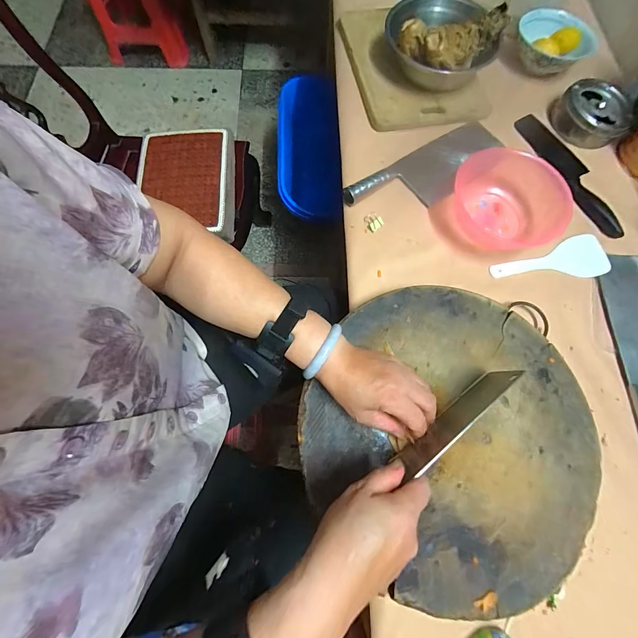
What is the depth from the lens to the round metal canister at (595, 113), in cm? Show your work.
Edges: (547, 113), (632, 113)
Physical span across the line of sight ≈ 16.1 cm
Span in the image = 632 - 547 = 85 px
Focal length ≈ 320 px
Depth = focal length · physical span / span in the image = 320 · 16.1 / 85 = 60.6 cm
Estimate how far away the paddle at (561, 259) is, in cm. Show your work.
Edges: (489, 267), (610, 266)
Physical span across the line of sight ≈ 19.4 cm
Span in the image = √((610 - 489)² + (267 - 266)²) = 121 px
Depth = focal length · physical span / span in the image = 320 · 19.4 / 121 = 51.3 cm
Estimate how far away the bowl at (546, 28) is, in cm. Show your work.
Edges: (517, 42), (597, 42)
Physical span across the line of sight ≈ 16.5 cm
Span in the image = 597 - 517 = 80 px
Depth = focal length · physical span / span in the image = 320 · 16.5 / 80 = 66.0 cm
